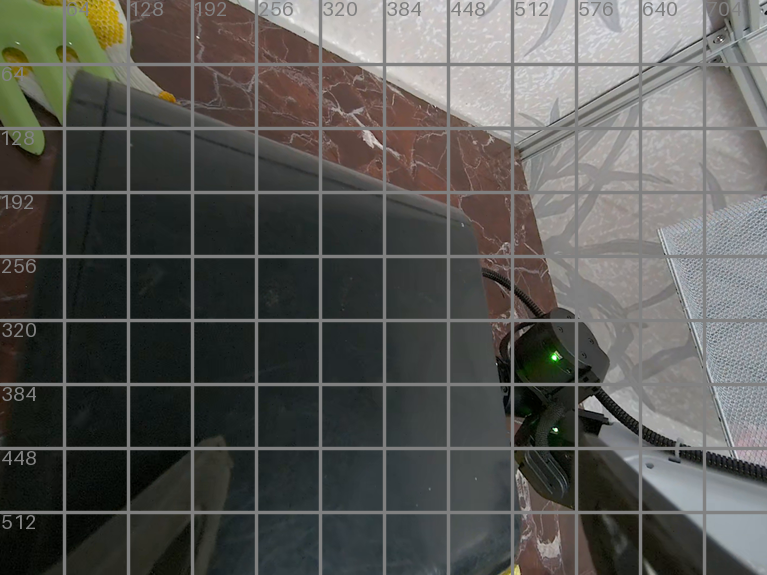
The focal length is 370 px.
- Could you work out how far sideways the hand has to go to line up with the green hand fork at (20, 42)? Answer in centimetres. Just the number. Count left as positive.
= 24.3
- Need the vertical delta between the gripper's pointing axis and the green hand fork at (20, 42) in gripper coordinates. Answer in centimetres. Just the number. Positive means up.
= 9.2
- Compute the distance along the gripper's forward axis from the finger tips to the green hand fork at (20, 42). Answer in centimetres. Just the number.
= 20.5
